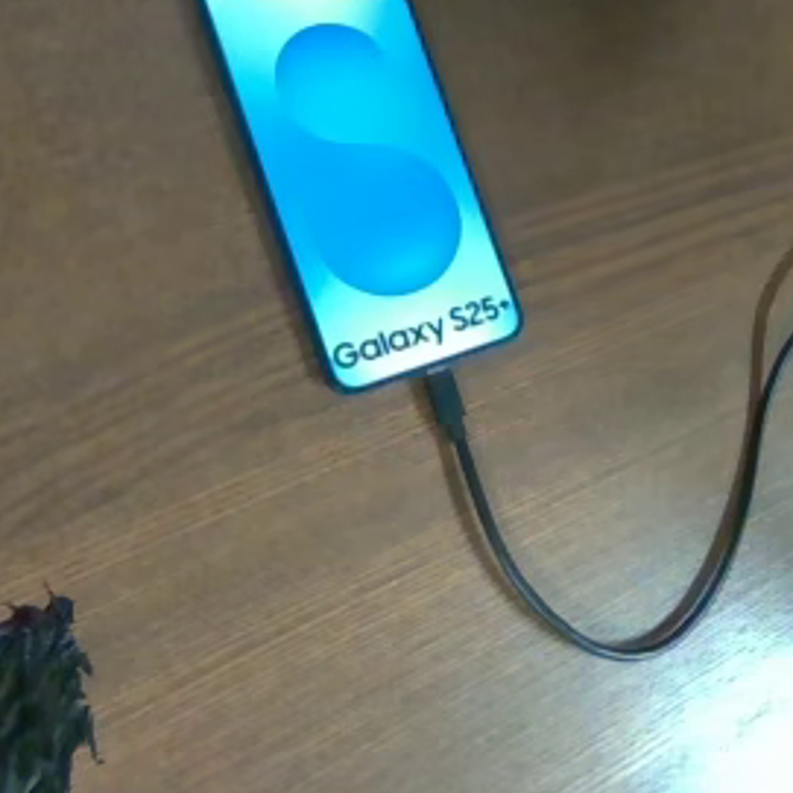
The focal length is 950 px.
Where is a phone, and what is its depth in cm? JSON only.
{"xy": [387, 229], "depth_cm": 34.4}
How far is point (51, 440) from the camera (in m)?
0.30
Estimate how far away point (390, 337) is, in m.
0.34
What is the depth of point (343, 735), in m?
0.32
